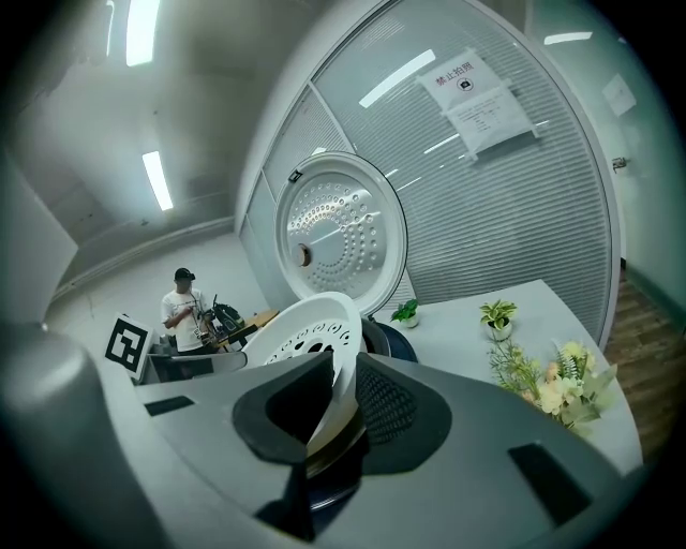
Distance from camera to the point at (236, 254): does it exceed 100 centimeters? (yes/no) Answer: yes
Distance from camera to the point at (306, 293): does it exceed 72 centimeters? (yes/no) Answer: no
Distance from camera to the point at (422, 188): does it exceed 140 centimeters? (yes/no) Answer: no
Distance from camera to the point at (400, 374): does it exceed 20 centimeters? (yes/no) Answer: no
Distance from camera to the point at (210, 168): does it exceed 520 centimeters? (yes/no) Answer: no
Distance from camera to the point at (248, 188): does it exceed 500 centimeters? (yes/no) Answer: no
